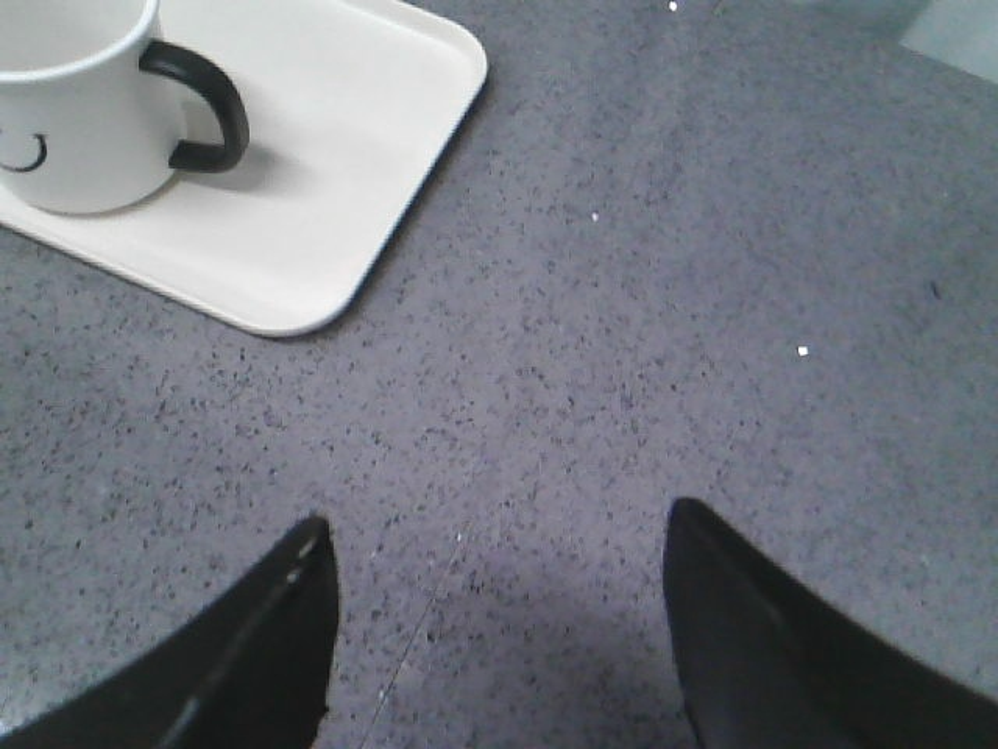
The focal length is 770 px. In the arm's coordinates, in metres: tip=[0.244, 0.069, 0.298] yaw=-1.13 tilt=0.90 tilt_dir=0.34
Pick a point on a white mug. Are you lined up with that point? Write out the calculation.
White mug: at (91, 113)
Going straight down, the gripper lands at: (453, 713)
Offset right in the image ≈ -0.147 m
Offset up in the image ≈ 0.206 m
Image right, in the arm's axes = (cos(yaw), sin(yaw)) = (cos(-1.13), sin(-1.13)) = (0.427, -0.904)
Image up, in the arm's axes = (-sin(yaw), cos(yaw)) = (0.904, 0.427)
Move = offset right * image right + offset up * image up = -0.147 * (0.427, -0.904) + 0.206 * (0.904, 0.427) = (0.123, 0.221) m
Target = tip + move = (0.244, 0.069) + (0.123, 0.221) = (0.367, 0.290) m
Length of the move = sqrt(0.123^2 + 0.221^2) = 0.253 m
Lined up (within 0.02 m)? 0.253 >= 0.02, so no
